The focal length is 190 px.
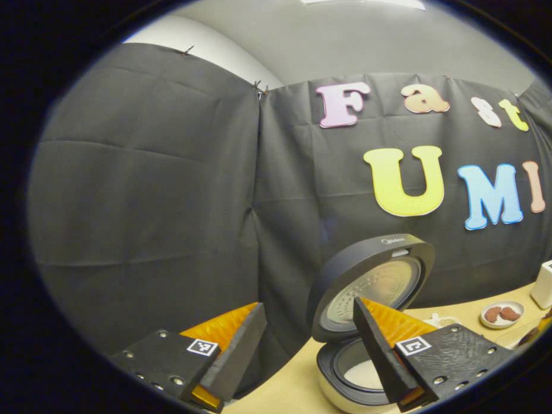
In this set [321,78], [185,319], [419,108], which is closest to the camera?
[185,319]

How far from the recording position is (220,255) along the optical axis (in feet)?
2.450

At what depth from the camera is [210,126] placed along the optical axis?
0.801m

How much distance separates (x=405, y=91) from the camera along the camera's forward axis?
65.2 centimetres

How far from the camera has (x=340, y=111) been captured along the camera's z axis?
0.820 meters

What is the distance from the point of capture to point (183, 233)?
2.103ft

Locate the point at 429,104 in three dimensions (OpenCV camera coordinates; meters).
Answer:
(0.734, -0.607, 0.577)

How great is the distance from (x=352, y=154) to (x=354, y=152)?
0.013 metres

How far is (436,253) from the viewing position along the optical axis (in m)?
0.514

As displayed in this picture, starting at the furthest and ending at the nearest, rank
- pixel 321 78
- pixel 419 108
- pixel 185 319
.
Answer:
1. pixel 321 78
2. pixel 419 108
3. pixel 185 319

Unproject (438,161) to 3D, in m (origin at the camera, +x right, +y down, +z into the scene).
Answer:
(0.663, -0.225, 0.549)

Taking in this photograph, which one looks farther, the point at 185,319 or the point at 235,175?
the point at 235,175

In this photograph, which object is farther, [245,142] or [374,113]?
[245,142]

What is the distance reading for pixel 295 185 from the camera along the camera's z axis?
2.778 feet

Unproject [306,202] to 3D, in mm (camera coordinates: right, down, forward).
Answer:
(130, -23, 808)

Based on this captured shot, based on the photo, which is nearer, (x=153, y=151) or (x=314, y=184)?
(x=153, y=151)

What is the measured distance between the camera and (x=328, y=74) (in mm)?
2266

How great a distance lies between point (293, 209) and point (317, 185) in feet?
0.516

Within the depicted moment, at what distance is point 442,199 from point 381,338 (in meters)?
0.757

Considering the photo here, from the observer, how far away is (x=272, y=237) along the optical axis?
0.859m

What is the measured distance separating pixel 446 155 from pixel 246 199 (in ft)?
3.186

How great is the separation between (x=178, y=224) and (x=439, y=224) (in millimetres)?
990

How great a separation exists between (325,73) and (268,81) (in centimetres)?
91.9
